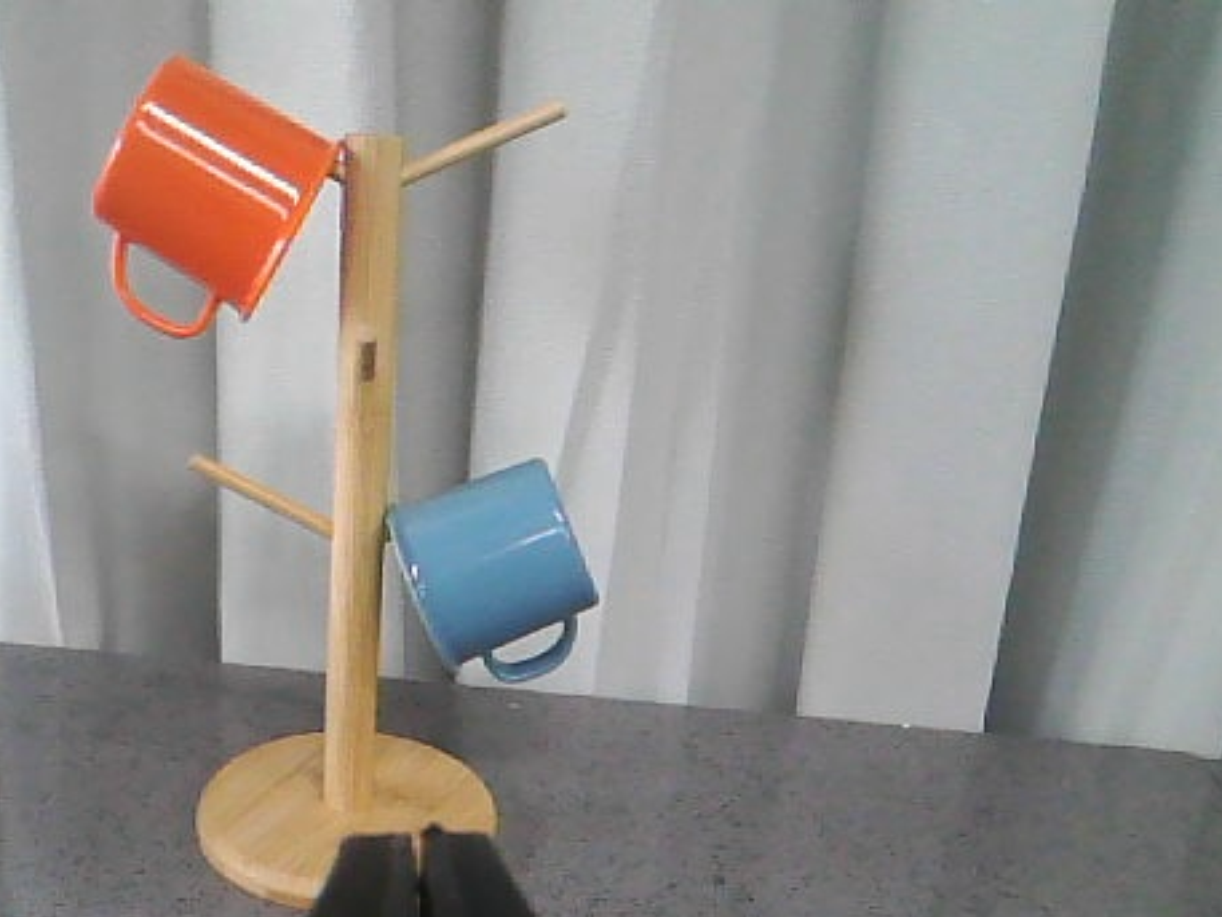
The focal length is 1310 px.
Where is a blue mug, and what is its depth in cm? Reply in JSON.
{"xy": [487, 554], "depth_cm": 50.3}
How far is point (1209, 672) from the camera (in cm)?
65.8
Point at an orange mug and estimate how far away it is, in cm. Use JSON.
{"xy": [209, 185], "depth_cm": 45.2}
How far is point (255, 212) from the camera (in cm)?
45.4
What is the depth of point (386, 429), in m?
0.511
